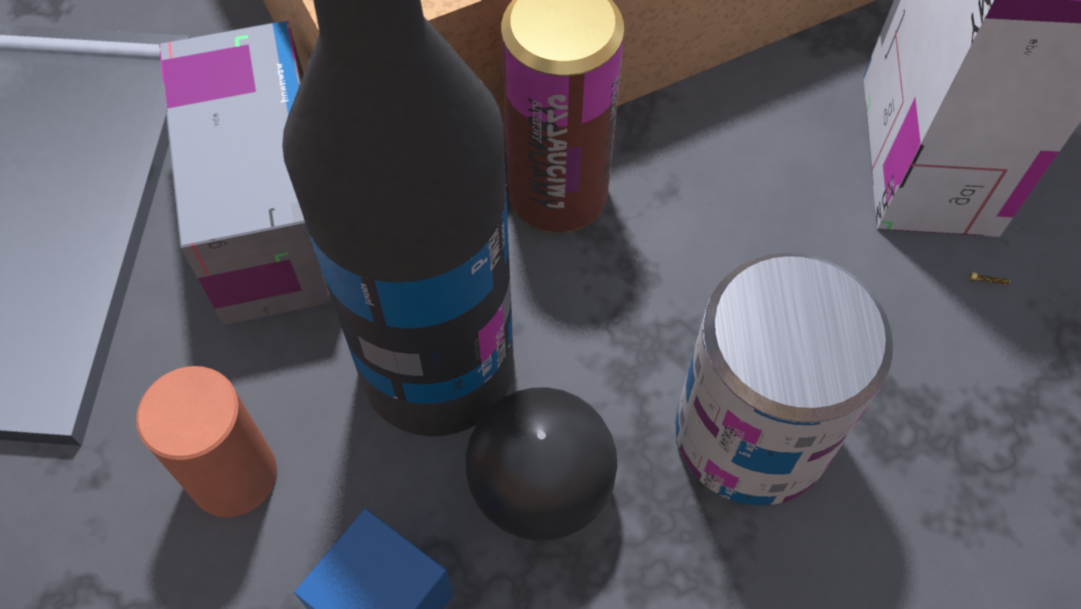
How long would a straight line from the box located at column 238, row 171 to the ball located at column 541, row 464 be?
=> 0.195 m
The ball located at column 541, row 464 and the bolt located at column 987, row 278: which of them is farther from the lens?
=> The bolt
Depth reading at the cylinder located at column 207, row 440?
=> 0.440 m
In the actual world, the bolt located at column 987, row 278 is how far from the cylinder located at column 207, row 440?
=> 0.388 m
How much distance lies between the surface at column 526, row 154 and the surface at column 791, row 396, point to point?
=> 0.181 m
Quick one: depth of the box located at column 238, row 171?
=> 0.504 m
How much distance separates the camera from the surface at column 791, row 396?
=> 0.415 m
